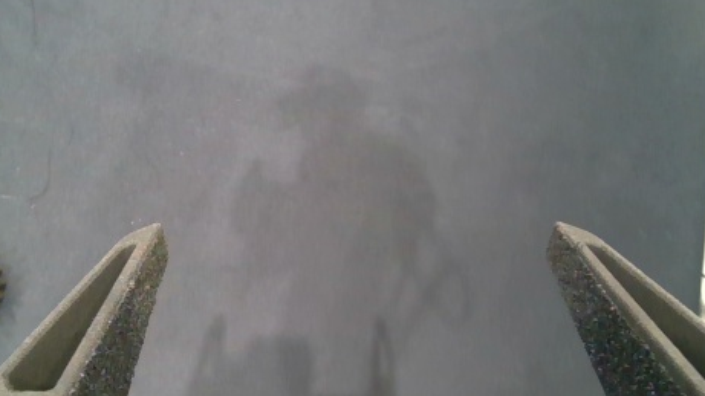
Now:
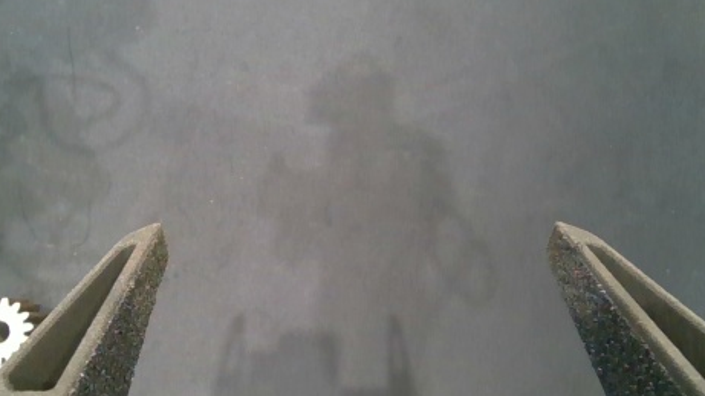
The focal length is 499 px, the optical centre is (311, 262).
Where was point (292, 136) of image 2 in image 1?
[267, 90]
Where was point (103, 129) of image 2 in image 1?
[65, 75]
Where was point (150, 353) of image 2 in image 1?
hidden
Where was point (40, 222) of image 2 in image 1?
out of view
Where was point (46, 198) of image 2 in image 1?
[2, 145]
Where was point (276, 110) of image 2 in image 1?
[249, 63]
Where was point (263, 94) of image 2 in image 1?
[237, 45]
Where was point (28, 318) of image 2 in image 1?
out of view
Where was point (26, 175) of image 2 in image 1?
out of view
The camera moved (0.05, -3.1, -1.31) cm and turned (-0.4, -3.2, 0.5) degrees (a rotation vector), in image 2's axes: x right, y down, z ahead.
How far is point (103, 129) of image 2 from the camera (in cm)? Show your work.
In image 1: (65, 75)
Lens distortion: small
With the camera's turn undone = (65, 75) rotated by (0.4, 3.2, -0.5) degrees = (97, 78)
Parallax in y = 78 - 129 = -51 px
Pixels from centre = 78 - 262 = -184 px
Depth = (focal length * move down - pixels from centre * move ahead) / parallax = (499 * (-3.1) - (-184) * (-1.31)) / (-51) = (-1546.9 - 241.04) / (-51) = -1787.94 / (-51) = 35.1 cm
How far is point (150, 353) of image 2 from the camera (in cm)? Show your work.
In image 1: hidden, so can't triangulate
Estimated depth: about 33.1 cm
